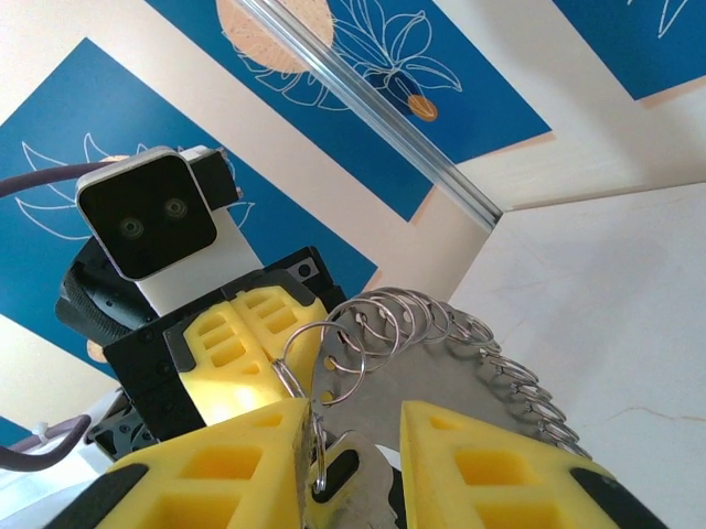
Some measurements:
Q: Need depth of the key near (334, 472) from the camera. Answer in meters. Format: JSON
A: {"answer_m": 0.105}
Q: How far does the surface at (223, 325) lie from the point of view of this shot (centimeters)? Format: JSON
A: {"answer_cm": 14.8}
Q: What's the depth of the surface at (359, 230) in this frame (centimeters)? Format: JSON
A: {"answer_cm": 82.3}
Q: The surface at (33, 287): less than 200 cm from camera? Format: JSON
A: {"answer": true}
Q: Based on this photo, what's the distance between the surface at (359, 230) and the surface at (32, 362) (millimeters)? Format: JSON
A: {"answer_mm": 568}
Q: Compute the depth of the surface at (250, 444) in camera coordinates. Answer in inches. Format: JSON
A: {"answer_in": 2.8}
